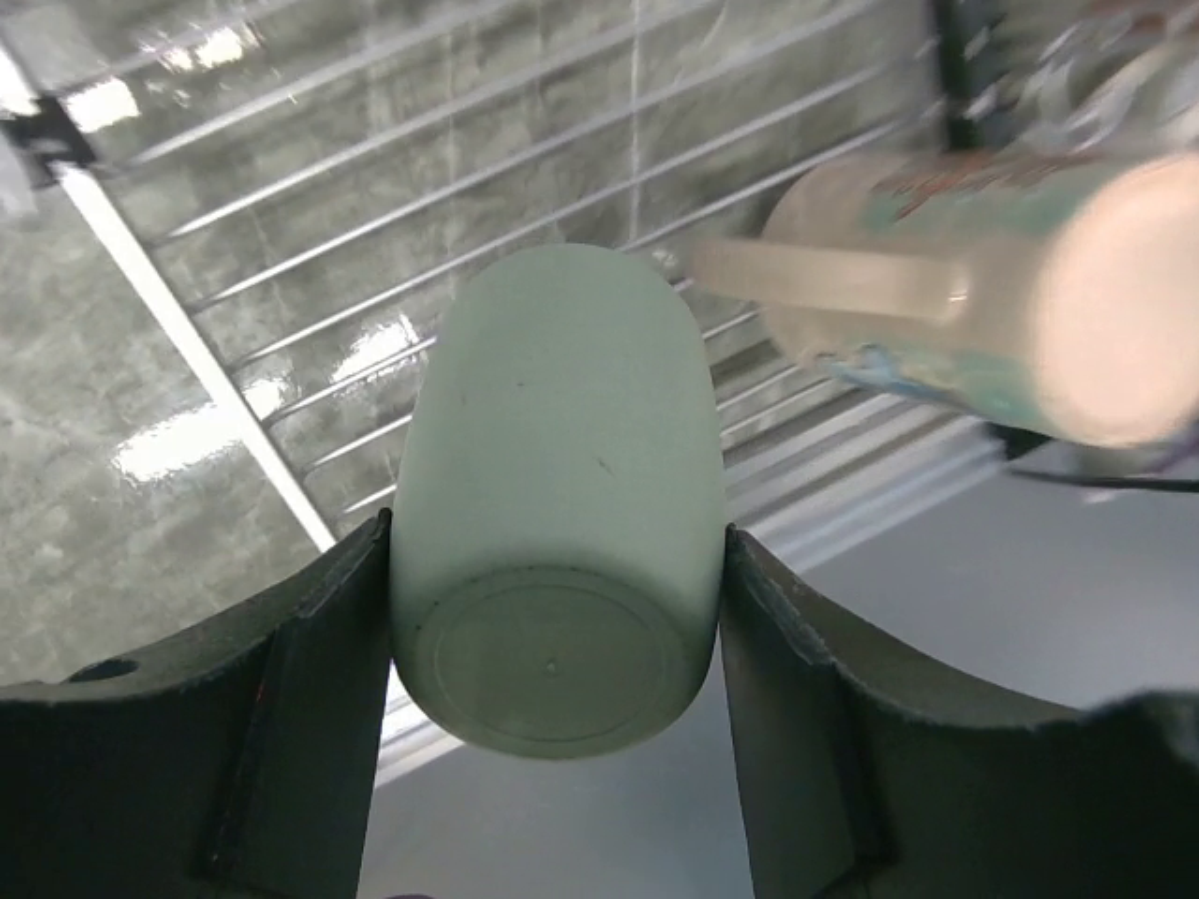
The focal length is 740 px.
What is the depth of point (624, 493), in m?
0.115
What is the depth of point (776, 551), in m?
0.423
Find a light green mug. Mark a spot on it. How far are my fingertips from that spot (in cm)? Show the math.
Where the fingertips would meet: at (567, 541), depth ≈ 14.9 cm
Light green mug: at (559, 532), depth ≈ 10.8 cm
Ahead = object depth - fingertip depth = 10.8 - 14.9 = -4.1 cm
Right of the fingertips ≈ 0.0 cm
Down from the fingertips ≈ -0.6 cm
Total distance = √(ahead² + right² + down²) = √((-4.1)² + 0.0² + (-0.6)²) = 4.1 cm
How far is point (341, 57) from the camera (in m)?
0.272
